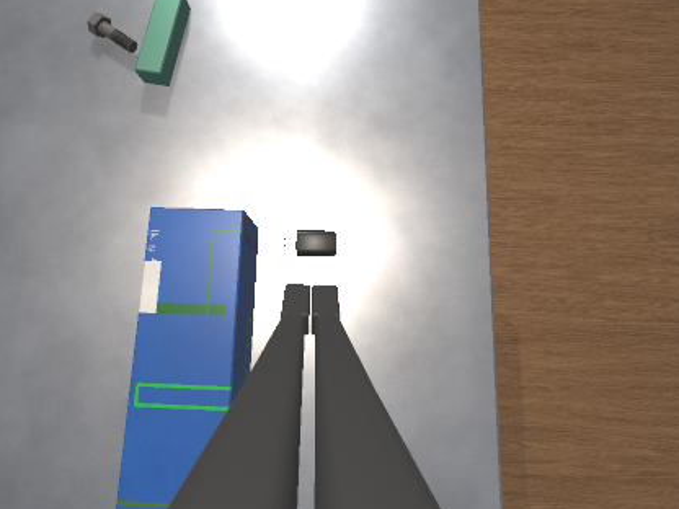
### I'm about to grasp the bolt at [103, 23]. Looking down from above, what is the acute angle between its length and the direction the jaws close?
34 deg

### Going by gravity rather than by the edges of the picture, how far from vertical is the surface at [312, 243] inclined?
88 deg

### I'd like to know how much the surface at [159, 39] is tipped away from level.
1 deg

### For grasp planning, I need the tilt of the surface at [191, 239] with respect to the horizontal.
0 deg

